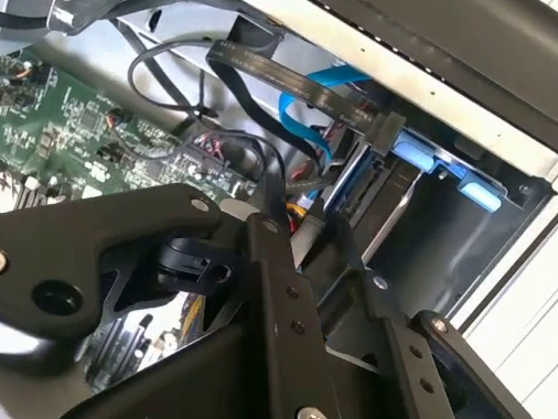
[request] Say how far the disk seen at column 388, row 200 is from point column 62, row 371. Reply in plain English.
[reply] My estimate is 5.7 inches.
[request] Give me the depth of point column 448, row 309. Reply in plain English.
[reply] 7.4 inches, roughly.
[request] Estimate depth: the disk seen at column 388, row 200. Reply in plain English.
[reply] Its depth is about 7.2 inches.
[request] Can you estimate how far point column 518, row 285 is from point column 452, row 343? Reply in plain English.
[reply] 11.1 inches
[request] At what distance from the camera does point column 35, row 137 appear? Reply in plain English.
[reply] Maybe 13.2 inches.
[request] Tell me whether point column 460, row 414 is closer to the camera than point column 518, row 285. Write 1 for yes and 0 for no.
[reply] 1
[request] Tell me if point column 62, row 371 is nearer to the camera than 5 inches. Write 1 for yes and 0 for no.
[reply] 1
